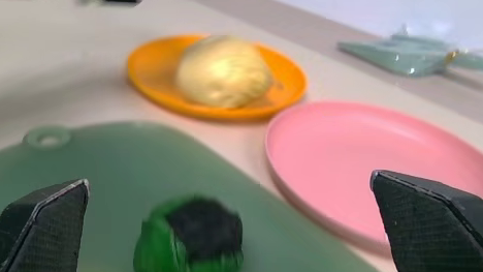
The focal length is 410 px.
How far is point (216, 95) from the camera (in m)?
0.38
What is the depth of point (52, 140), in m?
0.33
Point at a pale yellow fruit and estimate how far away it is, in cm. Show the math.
Pixel: (222, 71)
Opposite edges: (223, 36), (223, 107)
Apparent size = 107 - 36 = 71 px
True size ≈ 6.6 cm
Depth = focal length · true size / apparent size = 410 · 6.6 / 71 = 38.1 cm
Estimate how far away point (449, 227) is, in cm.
7.2
